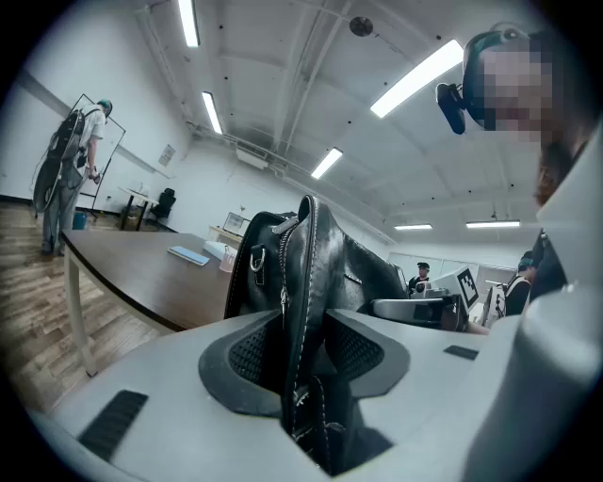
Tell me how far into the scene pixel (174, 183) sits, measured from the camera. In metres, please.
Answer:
3.40 m.
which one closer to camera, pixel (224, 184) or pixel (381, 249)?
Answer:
It's pixel (224, 184).
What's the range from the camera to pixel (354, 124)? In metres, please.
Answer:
I'd estimate 2.35 m.
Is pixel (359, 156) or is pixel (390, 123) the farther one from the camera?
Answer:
Pixel (359, 156) is further.
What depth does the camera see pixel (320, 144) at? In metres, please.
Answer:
The camera is 3.25 m from pixel (320, 144).
